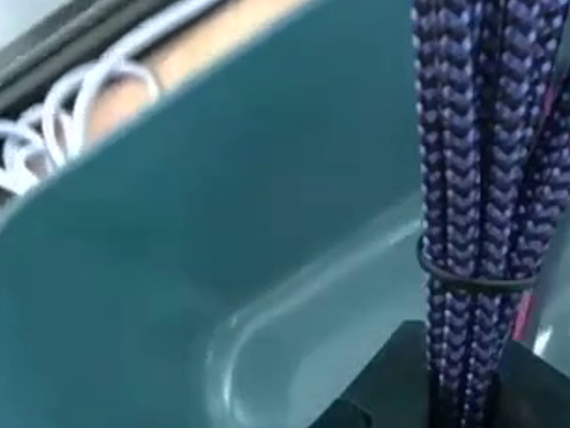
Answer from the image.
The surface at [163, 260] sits 18 centimeters from the camera.
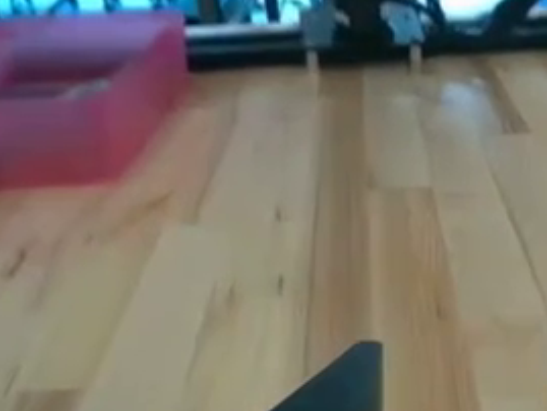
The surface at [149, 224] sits 45 centimeters from the camera.
